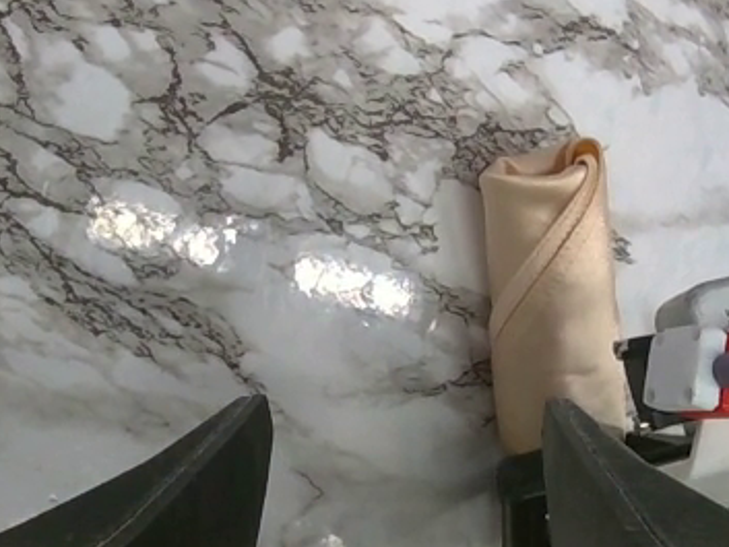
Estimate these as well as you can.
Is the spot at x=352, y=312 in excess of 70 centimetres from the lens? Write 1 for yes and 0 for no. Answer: 0
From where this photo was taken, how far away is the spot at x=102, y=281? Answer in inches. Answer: 9.9 inches
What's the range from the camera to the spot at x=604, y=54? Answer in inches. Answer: 14.4 inches
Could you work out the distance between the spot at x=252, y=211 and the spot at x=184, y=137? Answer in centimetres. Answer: 3.2 centimetres
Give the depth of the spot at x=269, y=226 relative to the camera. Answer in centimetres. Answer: 28.0 centimetres
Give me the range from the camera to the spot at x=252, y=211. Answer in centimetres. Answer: 27.6 centimetres
